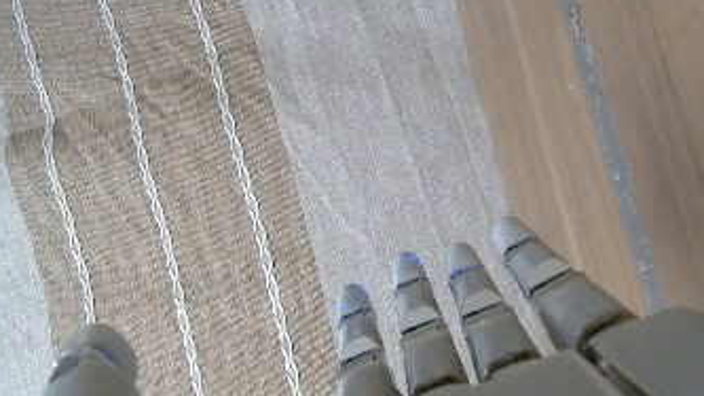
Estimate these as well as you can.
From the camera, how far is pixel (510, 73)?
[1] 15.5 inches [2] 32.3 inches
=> [1] 15.5 inches
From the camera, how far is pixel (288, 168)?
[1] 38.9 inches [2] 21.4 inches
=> [2] 21.4 inches
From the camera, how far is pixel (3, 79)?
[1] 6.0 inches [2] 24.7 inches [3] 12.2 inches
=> [2] 24.7 inches
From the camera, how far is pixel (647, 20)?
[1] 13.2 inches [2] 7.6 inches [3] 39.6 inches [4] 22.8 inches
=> [2] 7.6 inches
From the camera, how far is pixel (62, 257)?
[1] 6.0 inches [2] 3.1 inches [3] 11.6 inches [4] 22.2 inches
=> [4] 22.2 inches
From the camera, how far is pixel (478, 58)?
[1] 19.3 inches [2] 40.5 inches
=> [1] 19.3 inches
